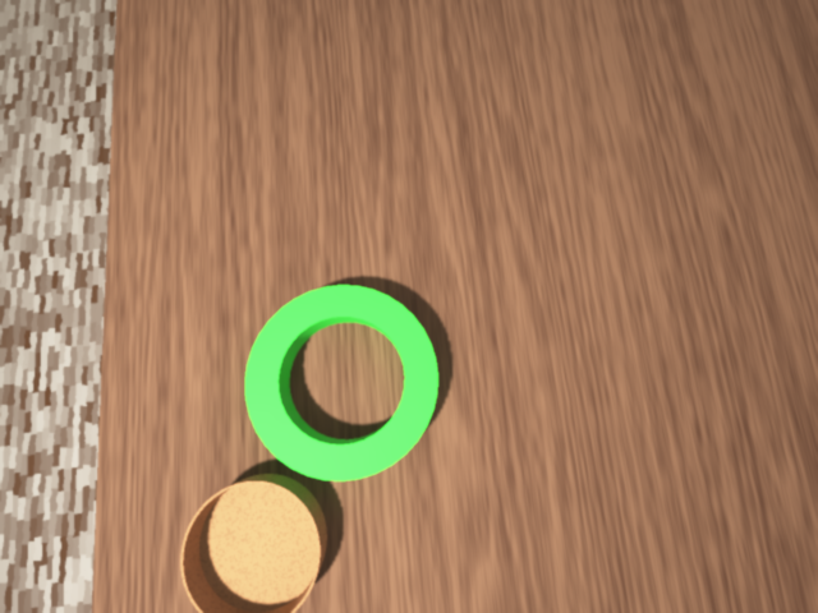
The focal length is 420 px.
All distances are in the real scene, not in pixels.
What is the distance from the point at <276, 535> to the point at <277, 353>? 4 in
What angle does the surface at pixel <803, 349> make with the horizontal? 0 deg
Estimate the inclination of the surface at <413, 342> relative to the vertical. 90 deg
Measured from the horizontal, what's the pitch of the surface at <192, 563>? 89 deg
